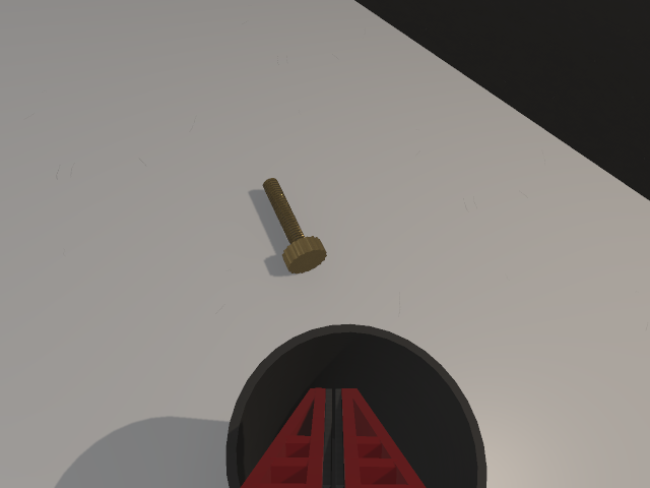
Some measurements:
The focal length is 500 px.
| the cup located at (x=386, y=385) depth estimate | 0.194 meters |
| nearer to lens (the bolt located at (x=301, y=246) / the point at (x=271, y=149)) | The bolt located at (x=301, y=246) |
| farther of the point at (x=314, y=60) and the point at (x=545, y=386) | The point at (x=314, y=60) |
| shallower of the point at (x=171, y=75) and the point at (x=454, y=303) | The point at (x=454, y=303) |
